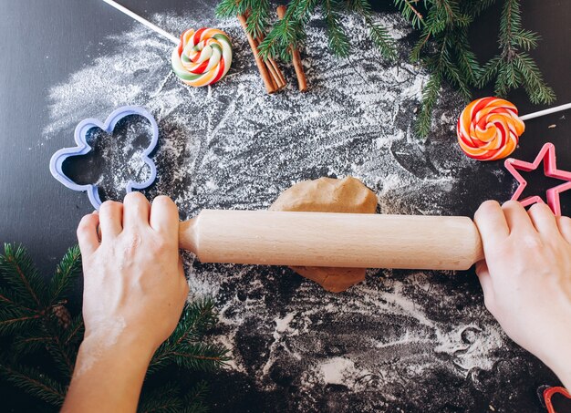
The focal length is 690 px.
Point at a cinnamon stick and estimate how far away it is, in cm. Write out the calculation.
Pixel: (295, 57)
Endpoints: (280, 5), (305, 90)
Size in pixels = sqrt((305 - 280)^2 + (90 - 5)^2) = 89 px
True size: about 8.1 cm
Distance = focal length * true size / size in pixels = 690 * 8.1 / 89 = 62.8 cm
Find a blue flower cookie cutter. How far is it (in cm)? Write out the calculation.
Pixel: (87, 149)
Endpoints: (54, 177), (157, 125)
Size in pixels = sqrt((157 - 54)^2 + (177 - 125)^2) = 115 px
True size: about 10.3 cm
Distance = focal length * true size / size in pixels = 690 * 10.3 / 115 = 61.8 cm
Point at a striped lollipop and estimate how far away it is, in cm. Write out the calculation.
Pixel: (489, 129)
Endpoints: (460, 145), (517, 113)
Size in pixels = sqrt((517 - 460)^2 + (145 - 113)^2) = 65 px
True size: about 5.9 cm
Distance = focal length * true size / size in pixels = 690 * 5.9 / 65 = 62.6 cm
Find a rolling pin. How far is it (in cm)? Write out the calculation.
Pixel: (332, 240)
Endpoints: (179, 234), (480, 242)
Size in pixels = sqrt((480 - 179)^2 + (242 - 234)^2) = 301 px
True size: about 23.9 cm
Distance = focal length * true size / size in pixels = 690 * 23.9 / 301 = 54.8 cm
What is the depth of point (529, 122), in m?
0.640
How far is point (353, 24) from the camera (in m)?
0.649
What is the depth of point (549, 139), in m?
0.639
